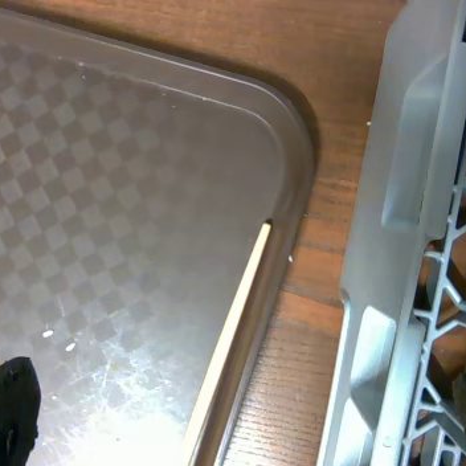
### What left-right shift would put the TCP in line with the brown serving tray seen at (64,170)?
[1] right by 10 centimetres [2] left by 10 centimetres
[2]

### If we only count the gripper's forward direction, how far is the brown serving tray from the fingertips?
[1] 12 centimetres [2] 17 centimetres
[2]

